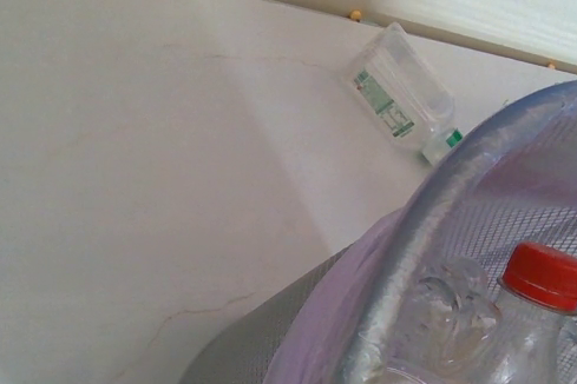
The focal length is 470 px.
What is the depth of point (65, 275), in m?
0.306
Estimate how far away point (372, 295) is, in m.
0.077
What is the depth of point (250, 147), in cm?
39.1
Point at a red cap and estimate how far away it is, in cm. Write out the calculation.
Pixel: (542, 272)
Edge pixels: (537, 301), (559, 250)
Size in the image = √((559 - 537)² + (301 - 250)²) = 56 px
Physical size ≈ 2.2 cm
Distance from the camera = focal length · physical size / size in the image = 470 · 2.2 / 56 = 18.5 cm
